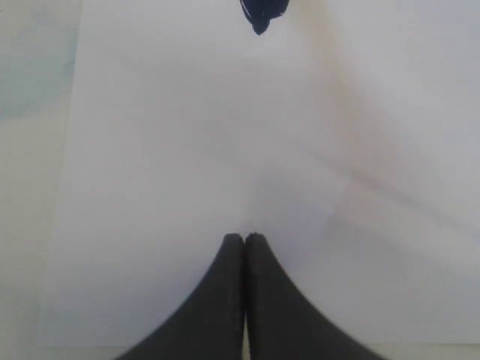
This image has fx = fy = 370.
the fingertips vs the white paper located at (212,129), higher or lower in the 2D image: Lower.
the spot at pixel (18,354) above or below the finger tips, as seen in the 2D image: Below.
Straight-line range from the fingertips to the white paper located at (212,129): 51 mm.
